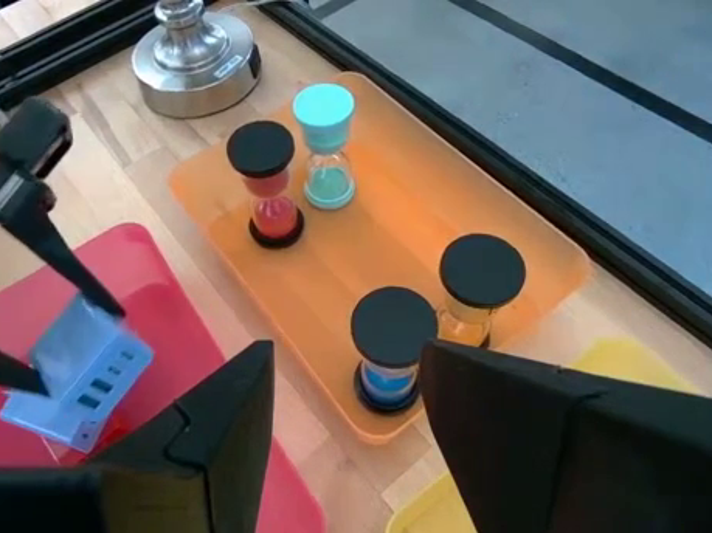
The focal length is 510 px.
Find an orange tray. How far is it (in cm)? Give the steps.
Pixel: (427, 200)
Edges: (268, 315), (466, 158)
Size in the image = √((466 − 268)² + (315 − 158)²) = 253 px
Physical size ≈ 21.9 cm
Depth = focal length × physical size / size in the image = 510 × 21.9 / 253 = 44.1 cm
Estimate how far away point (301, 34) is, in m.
0.56
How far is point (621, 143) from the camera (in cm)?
148.9
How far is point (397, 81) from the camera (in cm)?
48.9
